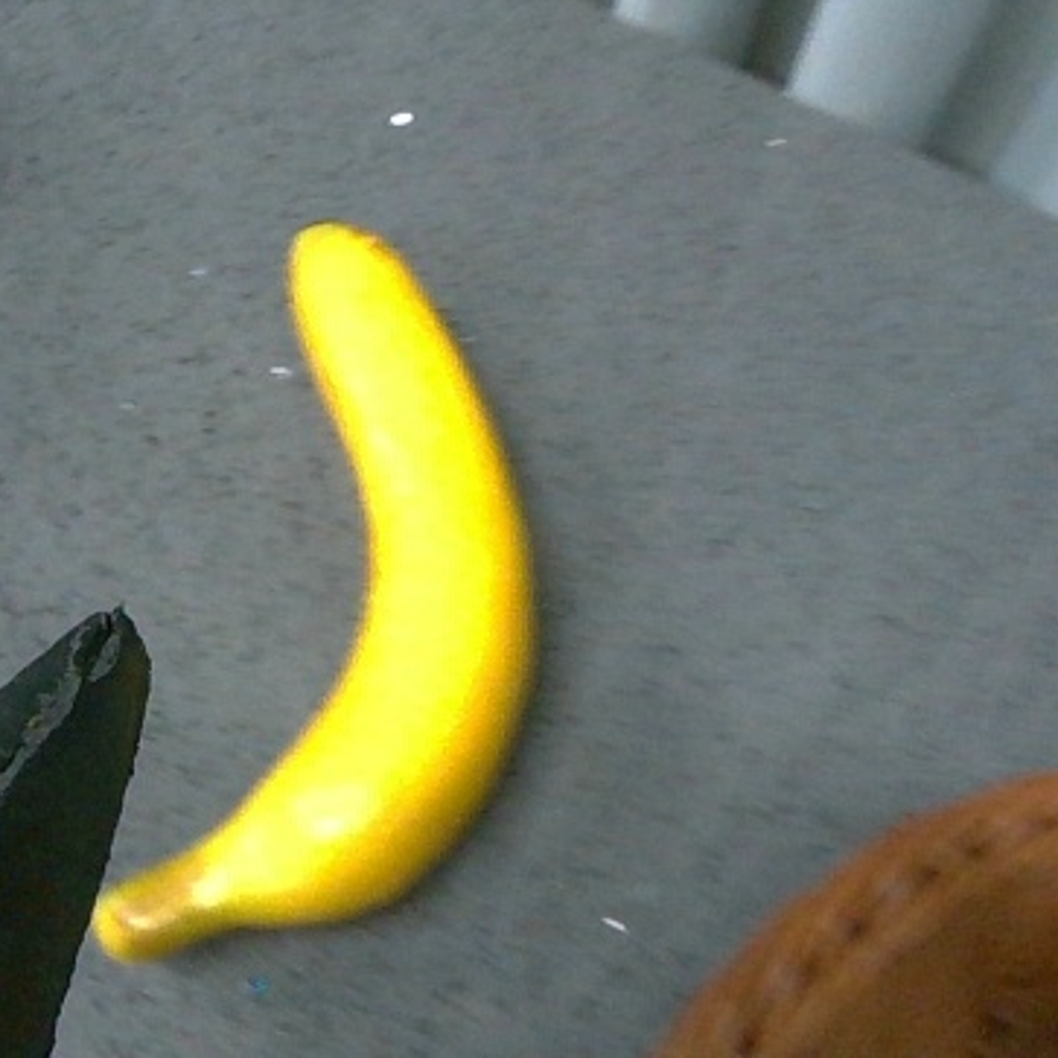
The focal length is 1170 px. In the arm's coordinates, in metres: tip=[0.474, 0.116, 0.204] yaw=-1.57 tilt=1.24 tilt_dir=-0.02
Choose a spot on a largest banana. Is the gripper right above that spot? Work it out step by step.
Largest banana: at (403, 750)
Spot straight below the gripper: (452, 1054)
Error right in the picture ≈ -0.014 m
Error up in the picture ≈ 0.047 m
Picture right, in the arm's axes = (cos(yaw), sin(yaw)) = (cos(-1.57), sin(-1.57)) = (0.001, -1.000)
Picture up, in the arm's axes = (-sin(yaw), cos(yaw)) = (1.000, 0.001)
Move = error right × picture right + error up × picture up = -0.014 × (0.001, -1.000) + 0.047 × (1.000, 0.001) = (0.047, 0.014) m
New position = tip + move = (0.474, 0.116) + (0.047, 0.014) = (0.521, 0.130) m
Distance to move = √(0.047² + 0.014²) = 0.049 m
Lined up (within 0.02 m)? 0.049 ≥ 0.02, so no
